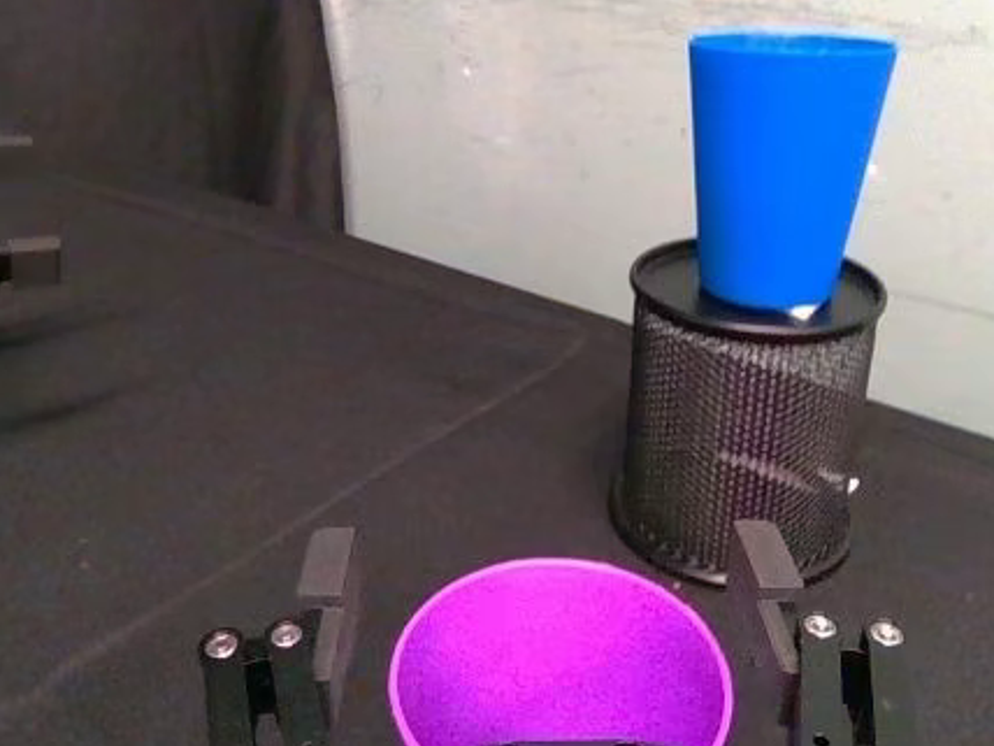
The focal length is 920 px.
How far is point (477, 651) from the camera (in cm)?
19.7
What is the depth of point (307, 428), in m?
0.412
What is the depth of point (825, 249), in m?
0.288
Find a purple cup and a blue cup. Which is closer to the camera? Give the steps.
Purple cup: pixel (532, 651), depth ≈ 20.2 cm
Blue cup: pixel (786, 105), depth ≈ 26.7 cm
Compare the depths: 20.2 < 26.7
Answer: purple cup
